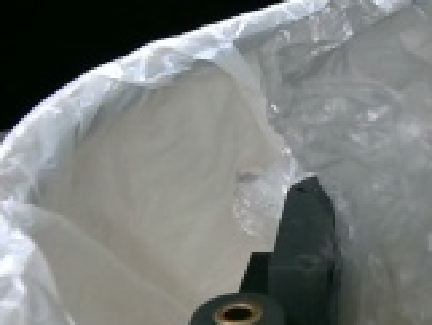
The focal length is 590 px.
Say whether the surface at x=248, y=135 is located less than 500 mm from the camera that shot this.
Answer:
yes
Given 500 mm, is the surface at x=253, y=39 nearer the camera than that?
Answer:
yes
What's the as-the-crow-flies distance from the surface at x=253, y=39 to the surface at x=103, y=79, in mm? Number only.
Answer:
53
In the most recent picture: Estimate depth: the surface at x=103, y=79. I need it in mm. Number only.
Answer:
189
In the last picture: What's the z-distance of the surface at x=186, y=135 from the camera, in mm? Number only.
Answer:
220
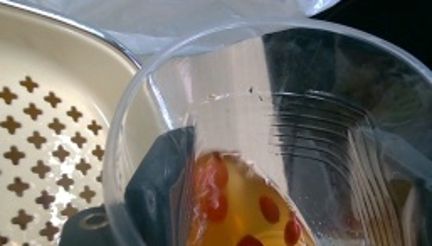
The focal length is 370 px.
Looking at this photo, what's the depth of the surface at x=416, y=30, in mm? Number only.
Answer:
1395
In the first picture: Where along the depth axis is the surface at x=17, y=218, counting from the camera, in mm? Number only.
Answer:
155
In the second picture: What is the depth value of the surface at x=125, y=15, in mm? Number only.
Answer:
210
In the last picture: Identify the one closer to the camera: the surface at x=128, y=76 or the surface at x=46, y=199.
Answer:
surface at x=46, y=199
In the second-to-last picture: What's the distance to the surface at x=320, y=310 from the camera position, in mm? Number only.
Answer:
78
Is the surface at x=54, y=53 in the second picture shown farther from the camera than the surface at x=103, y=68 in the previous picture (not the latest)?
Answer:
no
